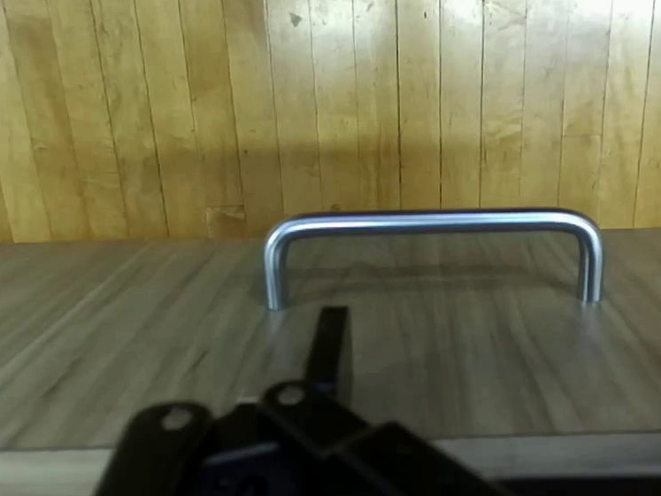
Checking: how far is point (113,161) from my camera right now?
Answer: about 0.622 metres
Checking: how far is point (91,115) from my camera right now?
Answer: about 0.612 metres
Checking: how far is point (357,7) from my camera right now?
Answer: about 0.551 metres
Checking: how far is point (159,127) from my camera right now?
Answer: about 0.606 metres
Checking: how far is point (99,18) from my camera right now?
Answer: about 0.585 metres
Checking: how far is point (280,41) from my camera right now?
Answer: about 0.568 metres
